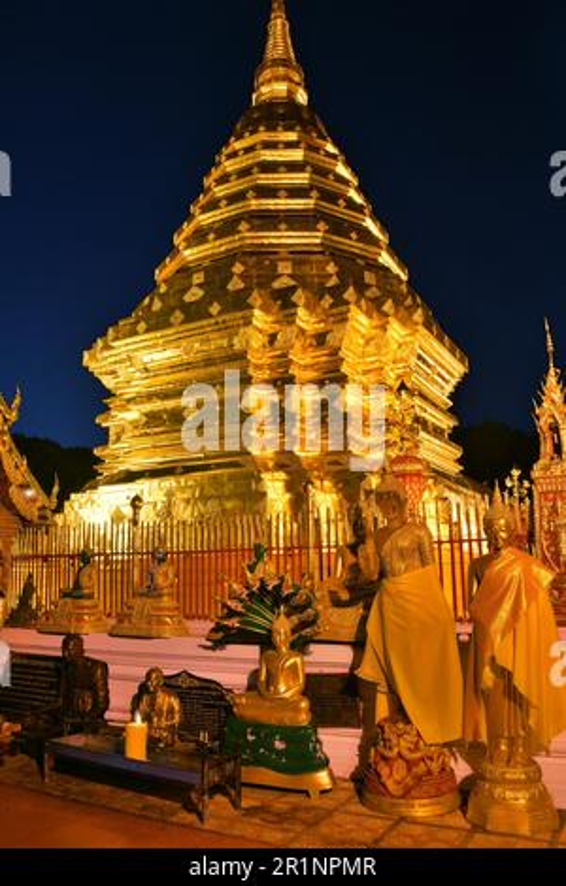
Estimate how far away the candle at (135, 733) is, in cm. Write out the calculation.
Opposite edges: (137, 711), (136, 761)
Real span ≈ 35.2 cm
Apparent span = √((137 - 136)² + (761 - 711)²) = 50 px
Focal length ≈ 700 px
Distance = focal length × real span / apparent span = 700 × 35.2 / 50 = 492.8 cm
